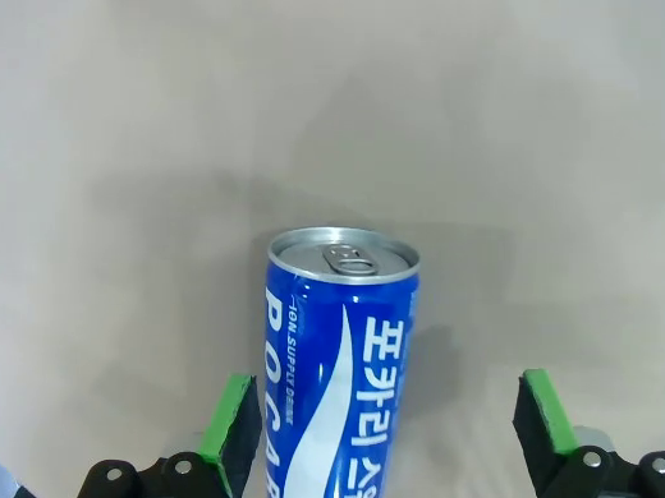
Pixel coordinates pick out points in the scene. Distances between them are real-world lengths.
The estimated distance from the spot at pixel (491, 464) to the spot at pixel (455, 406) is 0.046 m.
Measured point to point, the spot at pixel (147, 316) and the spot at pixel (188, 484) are 0.129 m apart.
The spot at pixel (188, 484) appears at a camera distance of 0.087 m.
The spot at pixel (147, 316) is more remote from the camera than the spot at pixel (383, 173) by 0.029 m.
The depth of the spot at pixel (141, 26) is 0.163 m.
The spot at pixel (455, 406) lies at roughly 0.201 m from the camera.
